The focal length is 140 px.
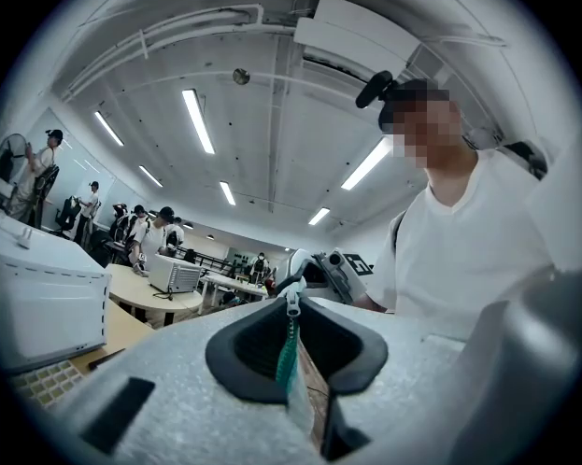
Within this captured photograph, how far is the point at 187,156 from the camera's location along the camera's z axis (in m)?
3.474

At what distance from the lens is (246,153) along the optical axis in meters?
3.114

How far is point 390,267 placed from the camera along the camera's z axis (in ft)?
1.001

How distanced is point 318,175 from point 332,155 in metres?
0.662

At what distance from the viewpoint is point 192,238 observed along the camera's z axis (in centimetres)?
533.8

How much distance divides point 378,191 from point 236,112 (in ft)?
11.910

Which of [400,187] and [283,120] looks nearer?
[283,120]

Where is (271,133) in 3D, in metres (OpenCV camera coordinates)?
(-0.368, -1.822, 2.268)

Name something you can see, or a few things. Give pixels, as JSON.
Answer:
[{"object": "teal zip tape", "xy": [289, 353]}]

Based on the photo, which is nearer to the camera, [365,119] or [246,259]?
[365,119]

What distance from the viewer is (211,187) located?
4.881 metres

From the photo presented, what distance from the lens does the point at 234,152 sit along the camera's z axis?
3.146m

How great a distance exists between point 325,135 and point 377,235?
292.7 centimetres

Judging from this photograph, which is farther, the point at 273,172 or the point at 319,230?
the point at 319,230

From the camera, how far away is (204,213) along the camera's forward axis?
5.258 metres

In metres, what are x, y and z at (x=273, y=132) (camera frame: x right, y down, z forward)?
(-0.329, -1.830, 2.226)

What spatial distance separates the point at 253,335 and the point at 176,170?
21.169ft

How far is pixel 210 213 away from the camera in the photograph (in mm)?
5313
